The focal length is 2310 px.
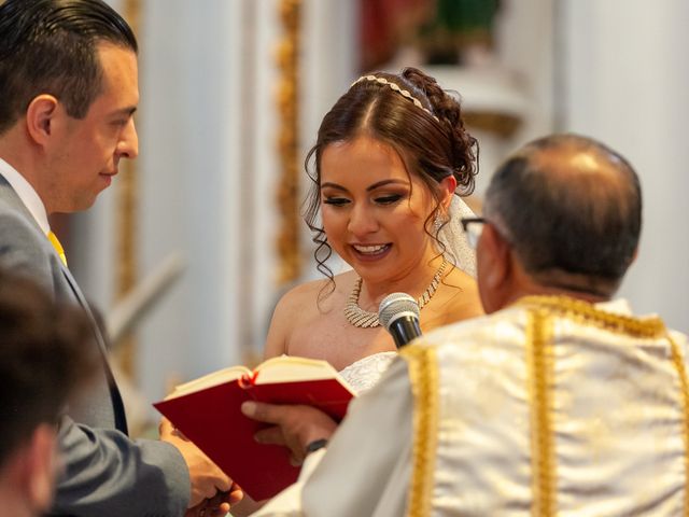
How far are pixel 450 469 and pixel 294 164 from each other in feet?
40.3

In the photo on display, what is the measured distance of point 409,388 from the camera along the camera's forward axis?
418 centimetres

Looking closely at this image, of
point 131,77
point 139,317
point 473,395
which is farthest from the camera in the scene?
point 139,317

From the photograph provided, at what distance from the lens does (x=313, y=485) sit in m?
4.29

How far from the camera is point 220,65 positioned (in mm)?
16887

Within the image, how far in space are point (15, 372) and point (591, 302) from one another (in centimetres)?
153

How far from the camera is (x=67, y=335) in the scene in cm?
319

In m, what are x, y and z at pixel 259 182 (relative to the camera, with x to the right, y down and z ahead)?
(-0.61, -0.55, 16.59)

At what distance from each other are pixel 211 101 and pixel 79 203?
11.6 metres

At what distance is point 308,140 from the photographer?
16.6m

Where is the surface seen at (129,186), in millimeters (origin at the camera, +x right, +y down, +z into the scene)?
(-1604, -535, 17228)

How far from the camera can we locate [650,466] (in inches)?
169

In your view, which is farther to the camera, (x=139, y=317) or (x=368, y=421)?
(x=139, y=317)

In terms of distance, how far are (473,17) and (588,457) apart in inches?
508

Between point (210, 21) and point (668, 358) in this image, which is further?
point (210, 21)

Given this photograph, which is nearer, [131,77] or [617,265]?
[617,265]

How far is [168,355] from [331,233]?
1180 centimetres

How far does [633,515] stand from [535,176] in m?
0.65

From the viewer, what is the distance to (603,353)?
4280mm

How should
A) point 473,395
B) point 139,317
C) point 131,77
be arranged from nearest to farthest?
point 473,395 < point 131,77 < point 139,317

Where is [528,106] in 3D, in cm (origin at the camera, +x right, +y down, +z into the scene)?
(133, -110, 1672)

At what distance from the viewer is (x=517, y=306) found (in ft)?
14.1

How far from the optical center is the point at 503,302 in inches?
175
